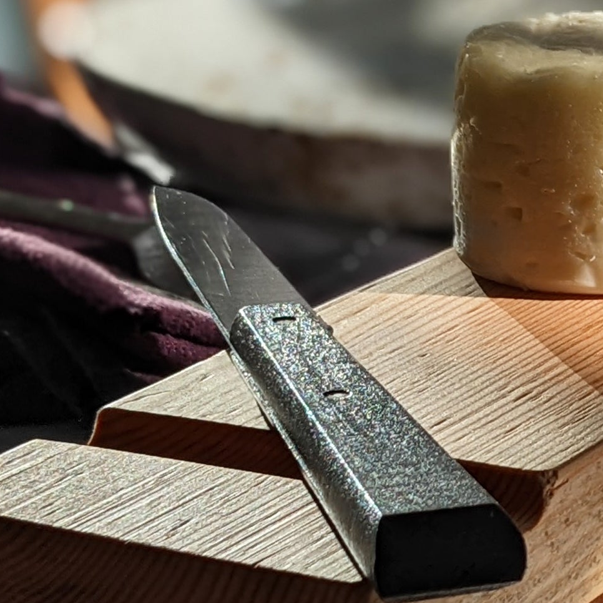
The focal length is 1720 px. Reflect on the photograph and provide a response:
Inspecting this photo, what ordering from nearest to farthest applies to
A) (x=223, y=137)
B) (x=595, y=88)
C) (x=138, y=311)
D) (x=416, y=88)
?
1. (x=595, y=88)
2. (x=138, y=311)
3. (x=223, y=137)
4. (x=416, y=88)

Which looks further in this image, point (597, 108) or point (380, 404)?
point (597, 108)

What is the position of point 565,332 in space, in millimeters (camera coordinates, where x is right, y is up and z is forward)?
(75, -9, 487)

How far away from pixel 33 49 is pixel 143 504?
7.70ft

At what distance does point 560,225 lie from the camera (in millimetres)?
498

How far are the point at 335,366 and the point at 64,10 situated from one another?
2184mm

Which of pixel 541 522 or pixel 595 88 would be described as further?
pixel 595 88

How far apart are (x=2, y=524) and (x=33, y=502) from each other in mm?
11

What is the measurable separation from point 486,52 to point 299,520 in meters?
0.18

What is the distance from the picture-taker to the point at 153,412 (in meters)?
0.46

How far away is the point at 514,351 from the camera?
48 centimetres

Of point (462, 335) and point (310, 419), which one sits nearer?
point (310, 419)

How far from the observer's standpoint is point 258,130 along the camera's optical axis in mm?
784

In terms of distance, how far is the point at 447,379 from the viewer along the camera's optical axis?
460mm

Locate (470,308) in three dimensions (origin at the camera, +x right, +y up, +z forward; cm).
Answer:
(5, 0, 51)

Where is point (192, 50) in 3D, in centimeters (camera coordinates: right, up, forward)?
(-7, 15, 104)

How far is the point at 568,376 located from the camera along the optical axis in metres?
0.45

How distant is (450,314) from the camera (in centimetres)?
51

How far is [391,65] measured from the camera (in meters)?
1.04

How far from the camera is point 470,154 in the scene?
0.51 meters

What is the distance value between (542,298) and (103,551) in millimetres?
185

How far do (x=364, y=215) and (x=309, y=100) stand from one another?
21 cm

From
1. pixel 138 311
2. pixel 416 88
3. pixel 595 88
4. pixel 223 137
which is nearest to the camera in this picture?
pixel 595 88
